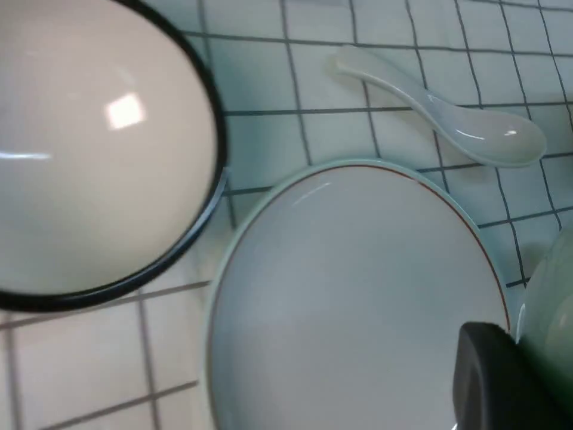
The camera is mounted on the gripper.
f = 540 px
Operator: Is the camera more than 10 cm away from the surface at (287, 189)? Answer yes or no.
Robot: Yes
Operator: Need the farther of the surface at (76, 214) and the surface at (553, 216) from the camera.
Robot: The surface at (553, 216)
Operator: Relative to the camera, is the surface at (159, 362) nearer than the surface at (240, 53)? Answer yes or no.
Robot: Yes
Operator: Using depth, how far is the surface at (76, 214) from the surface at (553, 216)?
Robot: 30.5 cm
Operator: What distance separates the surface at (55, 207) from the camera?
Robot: 19.6 cm
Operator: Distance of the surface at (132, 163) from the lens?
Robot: 20.6 cm
